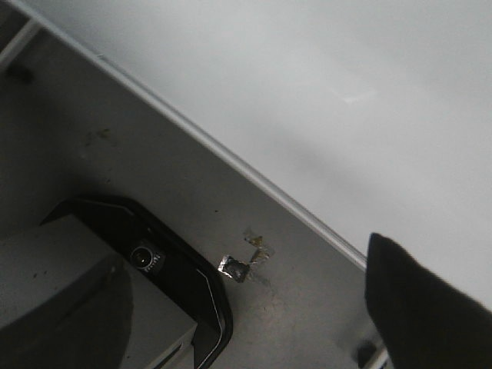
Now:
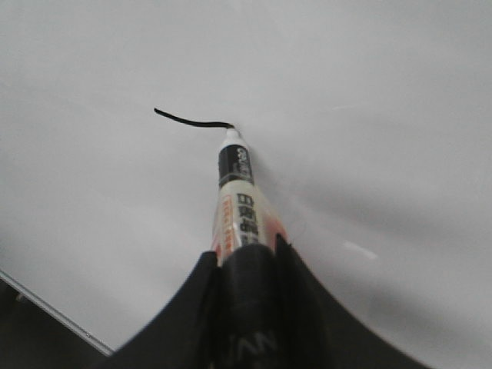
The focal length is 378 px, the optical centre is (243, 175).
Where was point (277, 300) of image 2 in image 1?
on the gripper
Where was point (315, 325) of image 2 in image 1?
on the gripper
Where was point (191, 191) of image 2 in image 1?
out of view
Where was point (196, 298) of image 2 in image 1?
on the gripper
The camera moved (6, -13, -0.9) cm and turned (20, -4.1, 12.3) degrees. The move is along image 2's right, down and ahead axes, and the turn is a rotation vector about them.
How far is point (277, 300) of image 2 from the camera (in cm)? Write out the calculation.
Same point in image 1: it moves with the camera, so can't triangulate
Estimated depth ≈ 8.8 cm
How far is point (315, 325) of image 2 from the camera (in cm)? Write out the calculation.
Same point in image 1: it moves with the camera, so can't triangulate
Estimated depth ≈ 7.3 cm
